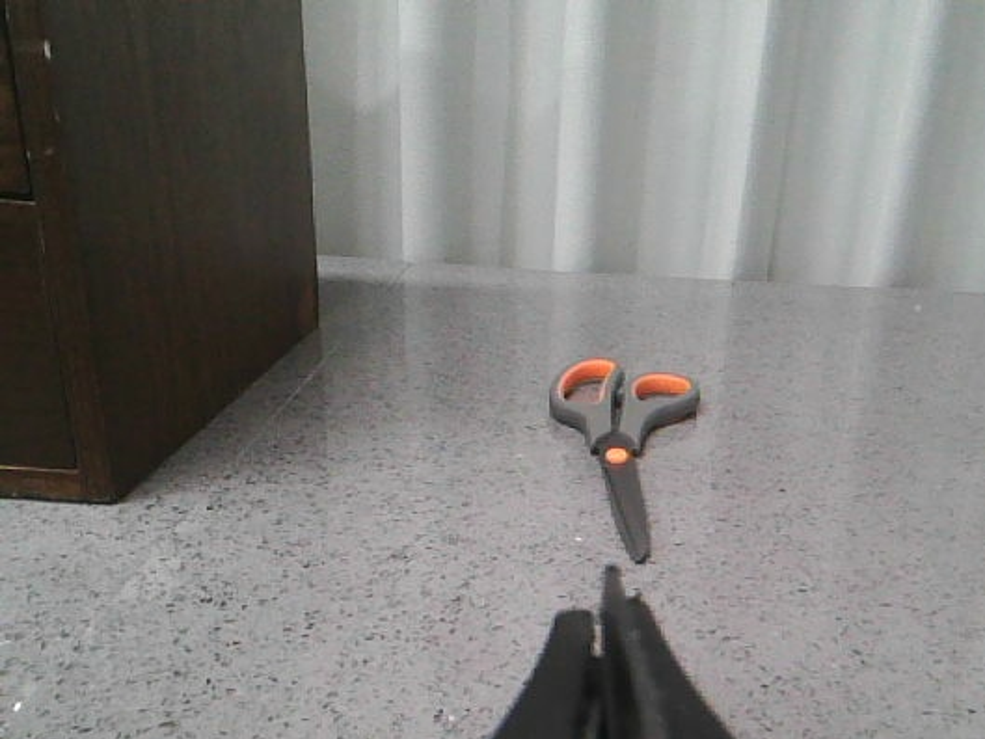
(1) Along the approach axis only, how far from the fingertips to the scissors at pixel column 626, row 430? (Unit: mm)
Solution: 306mm or so.
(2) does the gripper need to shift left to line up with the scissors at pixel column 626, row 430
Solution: No.
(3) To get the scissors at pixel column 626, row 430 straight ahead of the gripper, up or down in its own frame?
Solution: It's down in the gripper's frame.
